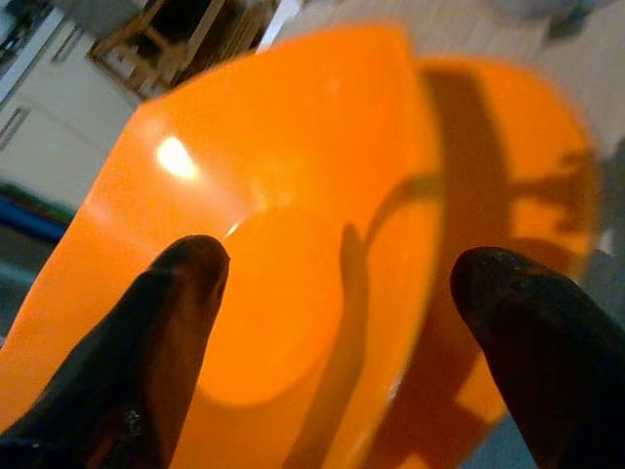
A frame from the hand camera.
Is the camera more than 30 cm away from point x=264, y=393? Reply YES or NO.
NO
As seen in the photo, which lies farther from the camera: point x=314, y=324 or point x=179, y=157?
Point x=179, y=157
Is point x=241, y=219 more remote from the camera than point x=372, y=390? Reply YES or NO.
YES
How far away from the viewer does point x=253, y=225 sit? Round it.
21 cm
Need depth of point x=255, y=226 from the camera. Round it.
21 cm
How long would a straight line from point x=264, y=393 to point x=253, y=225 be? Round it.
9 cm
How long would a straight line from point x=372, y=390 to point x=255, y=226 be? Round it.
14 cm
